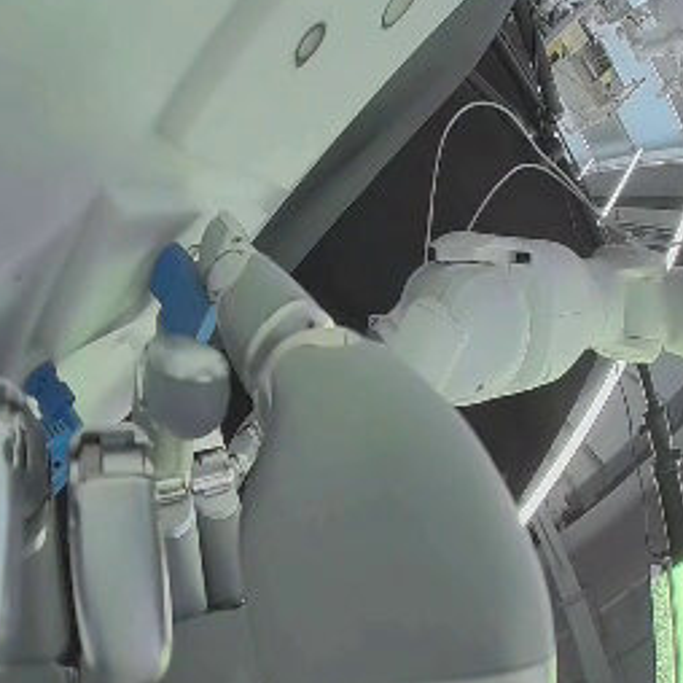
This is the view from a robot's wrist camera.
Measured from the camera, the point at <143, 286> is twelve centimetres away.
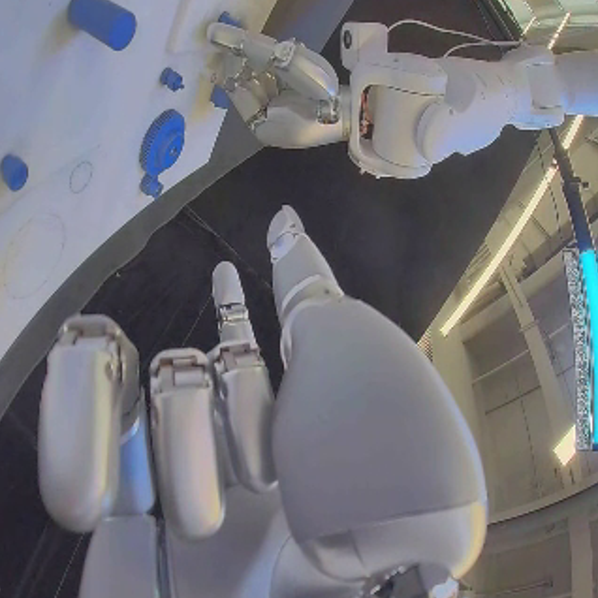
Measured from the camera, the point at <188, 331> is eighty-two centimetres away.
